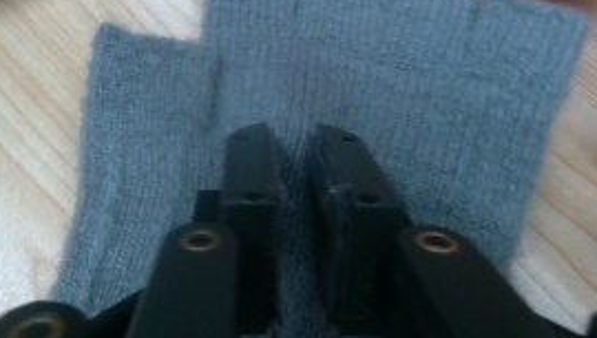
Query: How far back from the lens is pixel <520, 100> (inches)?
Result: 4.3
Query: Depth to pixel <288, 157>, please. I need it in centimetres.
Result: 10.0
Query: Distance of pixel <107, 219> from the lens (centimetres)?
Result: 9.4
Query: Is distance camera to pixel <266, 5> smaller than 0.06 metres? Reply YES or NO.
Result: NO
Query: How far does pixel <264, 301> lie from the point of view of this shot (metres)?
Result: 0.076
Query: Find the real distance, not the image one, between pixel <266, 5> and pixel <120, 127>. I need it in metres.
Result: 0.045
